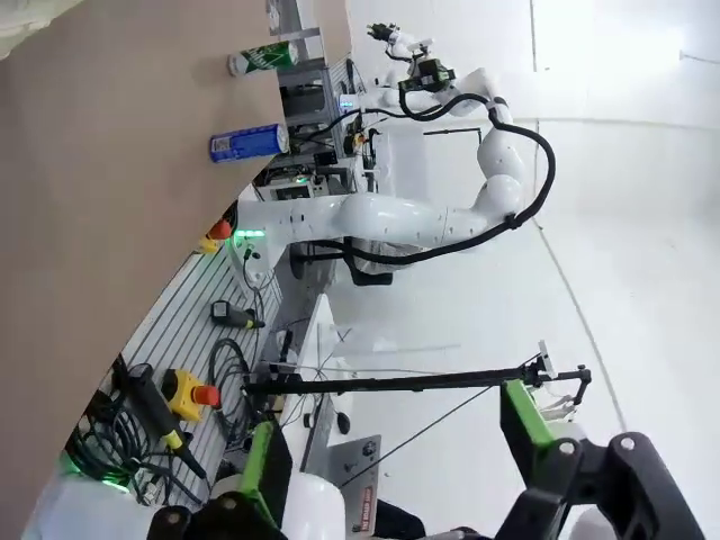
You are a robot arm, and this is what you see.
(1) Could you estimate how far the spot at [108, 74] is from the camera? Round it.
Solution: 37 cm, roughly.
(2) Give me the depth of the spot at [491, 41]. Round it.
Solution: Around 362 cm.
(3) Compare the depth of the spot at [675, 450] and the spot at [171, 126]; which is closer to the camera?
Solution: The nearer one is the spot at [171, 126].
